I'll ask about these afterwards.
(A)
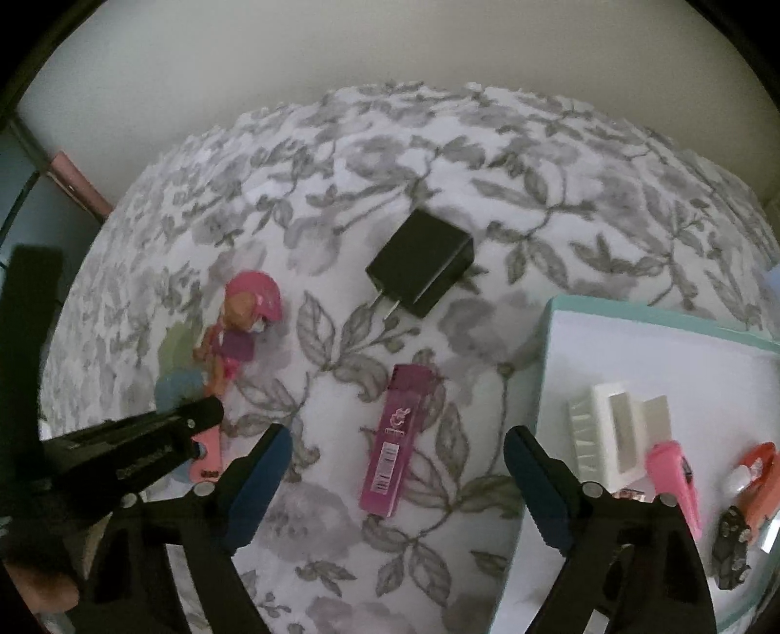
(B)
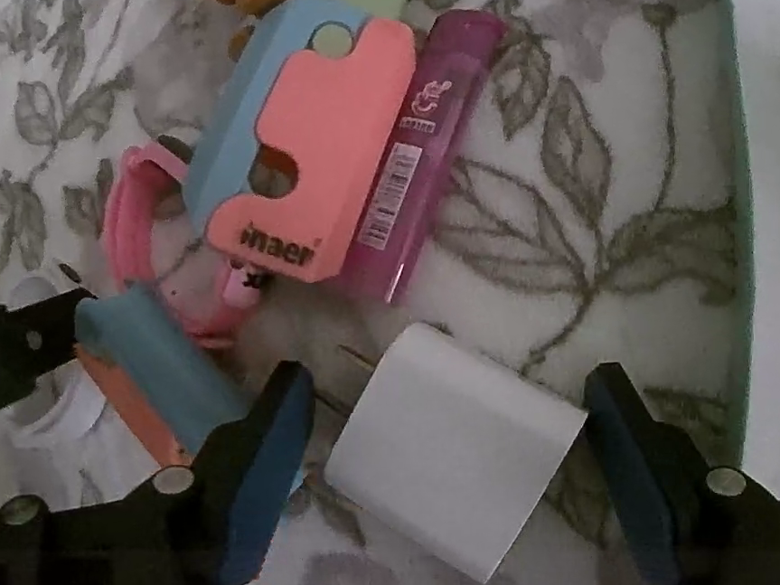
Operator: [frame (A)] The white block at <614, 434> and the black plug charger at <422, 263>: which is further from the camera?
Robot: The black plug charger.
